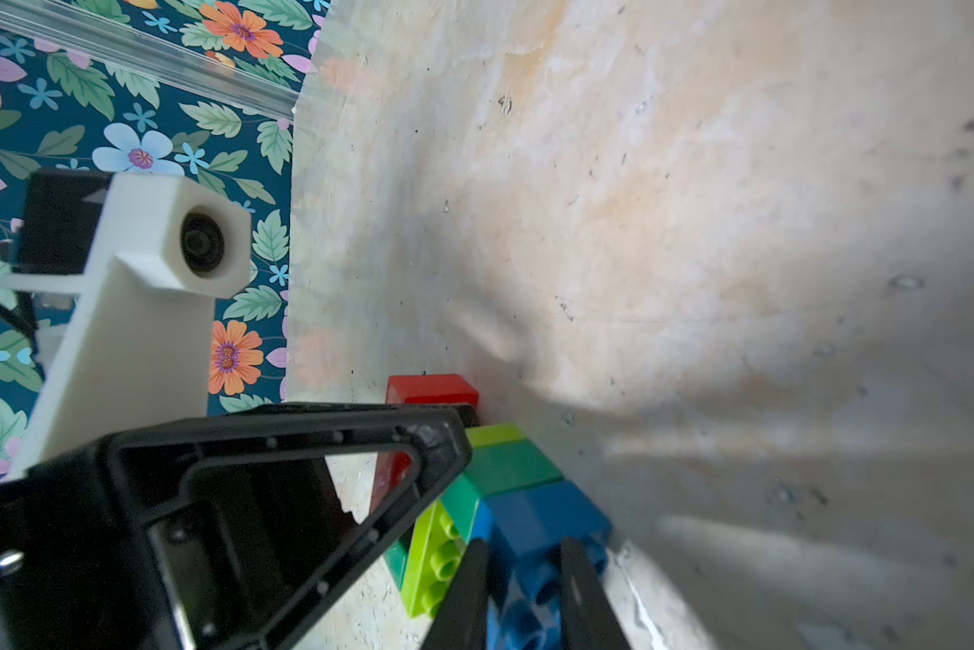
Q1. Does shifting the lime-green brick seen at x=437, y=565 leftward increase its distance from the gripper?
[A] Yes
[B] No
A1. [A]

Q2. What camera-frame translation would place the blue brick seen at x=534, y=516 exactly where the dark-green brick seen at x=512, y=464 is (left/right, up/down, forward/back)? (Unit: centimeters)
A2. 0.6 centimetres to the left, 0.7 centimetres up, 1.8 centimetres forward

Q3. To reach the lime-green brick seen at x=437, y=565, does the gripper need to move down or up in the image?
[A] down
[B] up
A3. [A]

